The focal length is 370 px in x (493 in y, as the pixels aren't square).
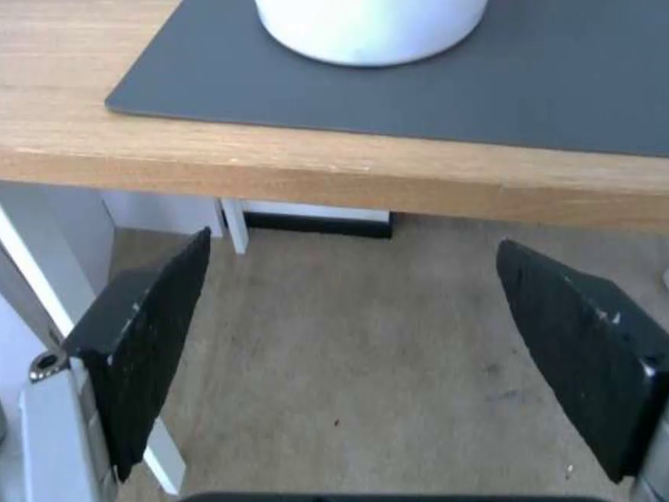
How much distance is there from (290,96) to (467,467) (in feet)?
2.659

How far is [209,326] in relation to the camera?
1055 millimetres

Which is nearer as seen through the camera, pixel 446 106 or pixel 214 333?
pixel 446 106

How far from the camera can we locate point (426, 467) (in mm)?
856

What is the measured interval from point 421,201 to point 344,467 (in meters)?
0.733

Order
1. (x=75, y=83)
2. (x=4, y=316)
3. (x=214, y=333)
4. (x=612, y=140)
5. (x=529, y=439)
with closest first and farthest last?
1. (x=612, y=140)
2. (x=75, y=83)
3. (x=4, y=316)
4. (x=529, y=439)
5. (x=214, y=333)

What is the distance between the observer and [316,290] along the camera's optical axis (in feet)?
3.680

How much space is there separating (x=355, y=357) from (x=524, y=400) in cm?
42.5

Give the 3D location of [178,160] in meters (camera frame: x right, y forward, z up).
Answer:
(-0.105, 0.248, 0.045)

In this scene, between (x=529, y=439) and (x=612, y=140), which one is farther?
(x=529, y=439)

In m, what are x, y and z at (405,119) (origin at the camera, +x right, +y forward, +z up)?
(0.046, 0.251, 0.065)

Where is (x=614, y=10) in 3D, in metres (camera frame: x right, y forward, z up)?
(0.234, 0.321, 0.151)

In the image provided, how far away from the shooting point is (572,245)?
1211 millimetres

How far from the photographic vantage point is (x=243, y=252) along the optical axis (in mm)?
1208

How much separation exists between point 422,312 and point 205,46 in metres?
0.883

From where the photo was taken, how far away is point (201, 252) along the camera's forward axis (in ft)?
0.399

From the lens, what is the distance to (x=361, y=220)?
121.0cm

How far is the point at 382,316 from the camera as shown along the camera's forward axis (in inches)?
42.18

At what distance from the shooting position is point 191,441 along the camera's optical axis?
0.884 m

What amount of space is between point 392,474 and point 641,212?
73.5 centimetres

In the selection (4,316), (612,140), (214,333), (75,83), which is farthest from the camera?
(214,333)

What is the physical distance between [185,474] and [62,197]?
690 mm

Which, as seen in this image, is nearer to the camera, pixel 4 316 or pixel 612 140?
pixel 612 140
